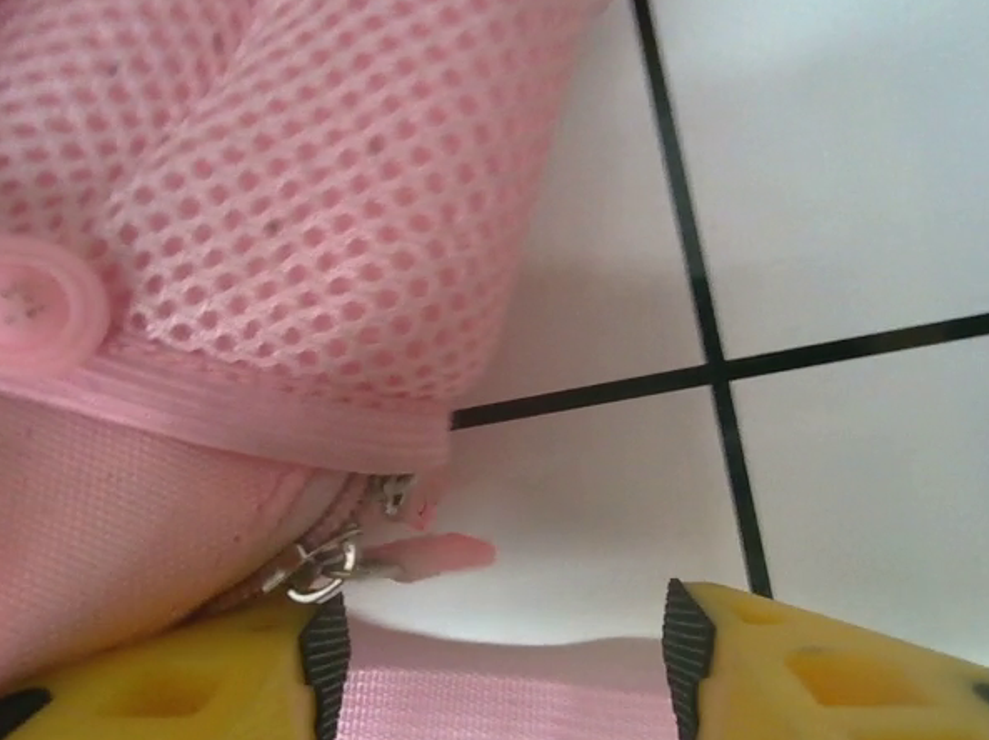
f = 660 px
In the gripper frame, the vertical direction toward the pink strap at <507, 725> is down.
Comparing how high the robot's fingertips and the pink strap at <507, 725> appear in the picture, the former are higher.
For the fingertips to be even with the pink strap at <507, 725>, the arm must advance 0.7 inches.
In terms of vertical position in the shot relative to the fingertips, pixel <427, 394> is further up.
